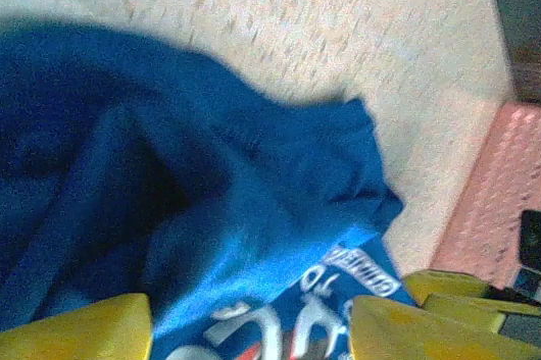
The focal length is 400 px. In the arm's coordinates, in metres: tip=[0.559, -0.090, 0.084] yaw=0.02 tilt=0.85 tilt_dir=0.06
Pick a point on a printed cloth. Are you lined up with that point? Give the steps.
Printed cloth: pixel (225, 190)
Going straight down, the gripper lands at: (211, 289)
Gap right in the picture ≈ 0.011 m
Gap up in the picture ≈ 0.023 m
Picture right, in the arm's axes = (cos(yaw), sin(yaw)) = (cos(0.02), sin(0.02)) = (1.000, 0.020)
Picture up, in the arm's axes = (-sin(yaw), cos(yaw)) = (-0.020, 1.000)
Move = gap right × picture right + gap up × picture up = 0.011 × (1.000, 0.020) + 0.023 × (-0.020, 1.000) = (0.011, 0.023) m
Goal = tip + move = (0.559, -0.090) + (0.011, 0.023) = (0.570, -0.067) m
Length of the move = √(0.011² + 0.023²) = 0.025 m
Lined up (within 0.02 m)? 0.025 ≥ 0.02, so no
